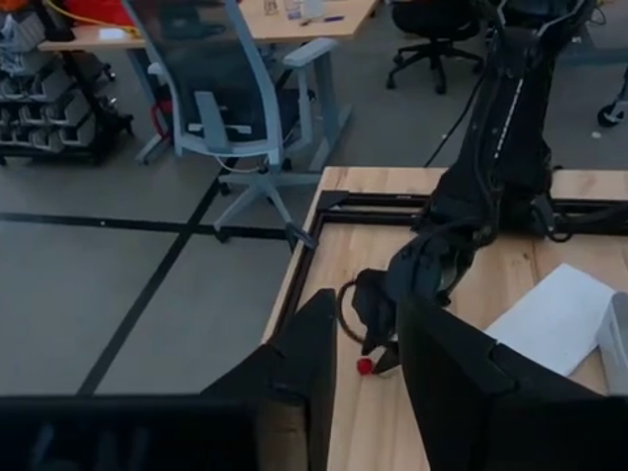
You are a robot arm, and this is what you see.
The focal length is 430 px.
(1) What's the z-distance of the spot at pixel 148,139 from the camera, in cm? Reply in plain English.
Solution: From the lens, the spot at pixel 148,139 is about 314.8cm away.
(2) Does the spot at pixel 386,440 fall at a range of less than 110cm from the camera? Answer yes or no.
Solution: Yes
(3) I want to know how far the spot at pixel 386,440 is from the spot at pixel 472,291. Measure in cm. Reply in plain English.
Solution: Measured in 3D, the distance from the spot at pixel 386,440 to the spot at pixel 472,291 is 28.2cm.
